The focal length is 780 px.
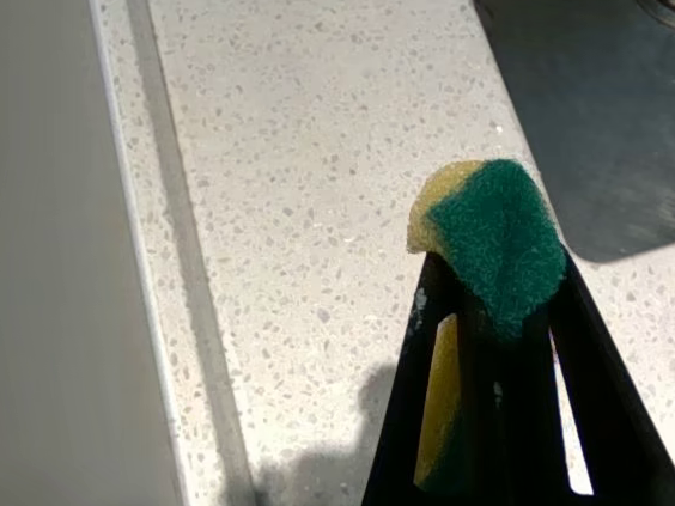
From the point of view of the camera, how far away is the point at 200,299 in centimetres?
33.5

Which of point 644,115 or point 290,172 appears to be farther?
point 644,115

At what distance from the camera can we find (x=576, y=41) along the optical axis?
0.645m

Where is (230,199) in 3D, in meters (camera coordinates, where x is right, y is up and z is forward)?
(-0.048, 0.025, 0.370)

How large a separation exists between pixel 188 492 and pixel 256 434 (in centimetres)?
5.5

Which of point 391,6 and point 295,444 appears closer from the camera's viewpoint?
point 295,444

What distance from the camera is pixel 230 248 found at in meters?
0.362

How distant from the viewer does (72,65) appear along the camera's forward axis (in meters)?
0.309

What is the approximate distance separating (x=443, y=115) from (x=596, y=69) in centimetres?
31.9

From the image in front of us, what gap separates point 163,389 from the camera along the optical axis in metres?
0.295

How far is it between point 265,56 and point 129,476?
0.747 ft

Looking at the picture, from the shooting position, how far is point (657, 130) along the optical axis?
0.608 metres

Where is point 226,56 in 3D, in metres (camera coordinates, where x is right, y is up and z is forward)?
(-0.053, 0.097, 0.396)

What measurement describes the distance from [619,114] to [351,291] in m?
0.373

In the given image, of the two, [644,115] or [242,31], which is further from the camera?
[644,115]

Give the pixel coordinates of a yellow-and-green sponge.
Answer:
(492, 235)

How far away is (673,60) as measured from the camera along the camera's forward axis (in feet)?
2.067

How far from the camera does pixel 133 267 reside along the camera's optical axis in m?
0.310
